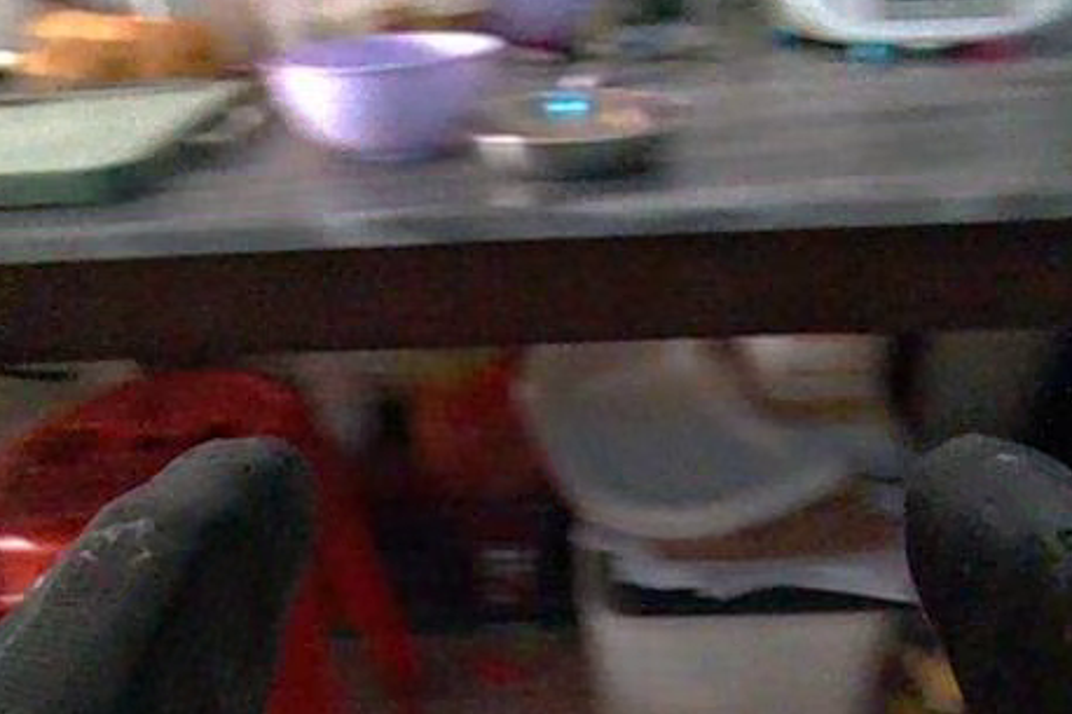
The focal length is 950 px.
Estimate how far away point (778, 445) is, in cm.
100.9
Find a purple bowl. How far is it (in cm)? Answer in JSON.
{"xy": [544, 5], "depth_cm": 88.4}
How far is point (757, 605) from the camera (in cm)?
92.9
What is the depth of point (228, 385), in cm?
85.3
